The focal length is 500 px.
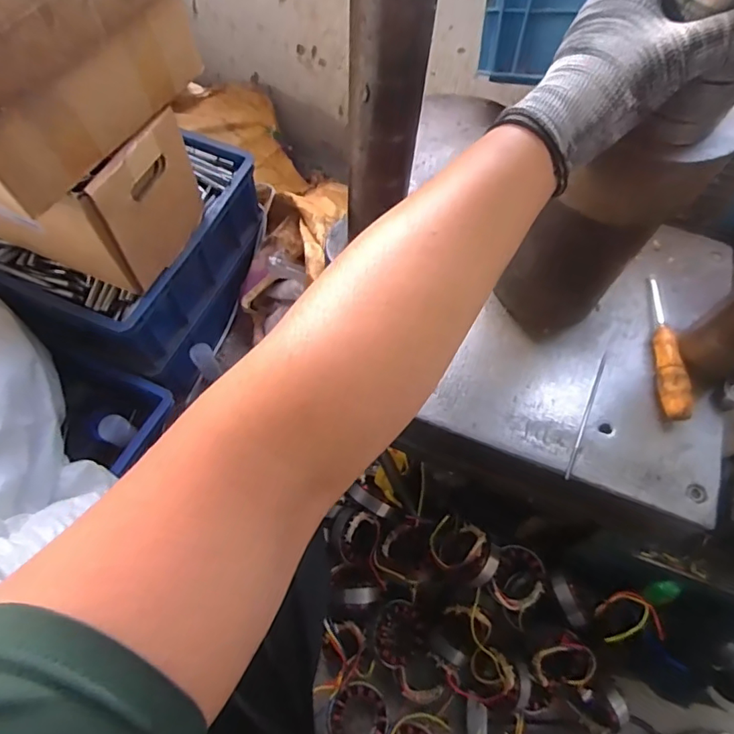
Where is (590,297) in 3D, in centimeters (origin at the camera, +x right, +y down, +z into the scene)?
(24.9, -7.7, 55.1)

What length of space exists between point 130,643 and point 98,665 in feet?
0.035

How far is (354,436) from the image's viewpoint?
22.2 centimetres

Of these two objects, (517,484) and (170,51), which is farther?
(517,484)

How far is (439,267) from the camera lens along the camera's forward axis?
9.73 inches

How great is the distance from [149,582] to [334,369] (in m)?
0.105

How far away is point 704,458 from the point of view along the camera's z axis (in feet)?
1.679

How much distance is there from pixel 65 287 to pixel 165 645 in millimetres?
741

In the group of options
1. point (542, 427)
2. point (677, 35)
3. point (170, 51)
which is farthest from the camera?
point (170, 51)

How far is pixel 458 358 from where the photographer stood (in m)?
0.560

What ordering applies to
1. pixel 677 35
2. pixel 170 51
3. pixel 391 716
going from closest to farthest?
pixel 677 35 < pixel 170 51 < pixel 391 716

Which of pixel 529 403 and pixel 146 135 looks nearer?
pixel 529 403

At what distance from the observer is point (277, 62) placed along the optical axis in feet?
3.598

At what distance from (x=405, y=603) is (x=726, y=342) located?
0.557 metres

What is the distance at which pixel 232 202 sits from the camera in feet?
2.838

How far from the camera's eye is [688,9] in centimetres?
28.9

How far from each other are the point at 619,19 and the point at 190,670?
39.1cm

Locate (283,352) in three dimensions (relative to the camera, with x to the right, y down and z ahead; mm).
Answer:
(-35, -6, 212)

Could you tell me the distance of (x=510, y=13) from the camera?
60.2 centimetres

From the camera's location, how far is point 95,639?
0.175 m

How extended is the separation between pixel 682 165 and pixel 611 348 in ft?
0.822

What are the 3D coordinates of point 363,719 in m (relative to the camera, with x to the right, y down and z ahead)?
(-0.004, 0.533, 0.773)
